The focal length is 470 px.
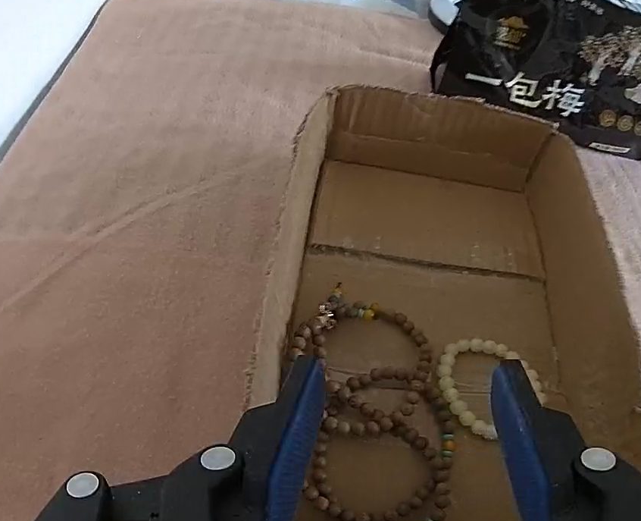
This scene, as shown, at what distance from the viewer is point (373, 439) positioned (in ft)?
0.694

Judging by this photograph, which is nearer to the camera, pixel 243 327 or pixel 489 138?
pixel 243 327

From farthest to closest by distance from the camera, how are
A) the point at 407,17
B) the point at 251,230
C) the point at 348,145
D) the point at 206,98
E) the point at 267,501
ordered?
the point at 407,17 > the point at 206,98 > the point at 348,145 > the point at 251,230 > the point at 267,501

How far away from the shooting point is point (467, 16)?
0.314 m

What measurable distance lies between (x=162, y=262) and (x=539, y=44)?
0.324 metres

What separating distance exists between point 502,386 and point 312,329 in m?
0.143

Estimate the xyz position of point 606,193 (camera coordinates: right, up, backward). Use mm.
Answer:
(242, 58, -343)

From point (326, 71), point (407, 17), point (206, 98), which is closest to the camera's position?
point (206, 98)

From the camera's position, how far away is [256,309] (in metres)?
0.256

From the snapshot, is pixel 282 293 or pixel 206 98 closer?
pixel 282 293

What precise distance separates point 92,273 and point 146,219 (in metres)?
0.050

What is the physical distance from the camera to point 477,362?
24.1 centimetres

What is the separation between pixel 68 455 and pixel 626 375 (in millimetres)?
281

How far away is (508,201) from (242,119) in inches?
8.34

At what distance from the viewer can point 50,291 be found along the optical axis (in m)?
0.252

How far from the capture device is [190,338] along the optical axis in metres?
0.244

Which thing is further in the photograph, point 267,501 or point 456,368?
point 456,368

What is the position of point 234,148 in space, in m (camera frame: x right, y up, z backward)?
(-0.065, 0.081, -0.333)

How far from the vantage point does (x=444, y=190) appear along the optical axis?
317 mm

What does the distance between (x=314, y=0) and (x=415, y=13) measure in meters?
0.129

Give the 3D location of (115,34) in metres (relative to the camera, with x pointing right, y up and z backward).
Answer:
(-0.225, 0.230, -0.418)

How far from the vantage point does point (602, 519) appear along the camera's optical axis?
0.052 meters

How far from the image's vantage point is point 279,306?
21.6cm
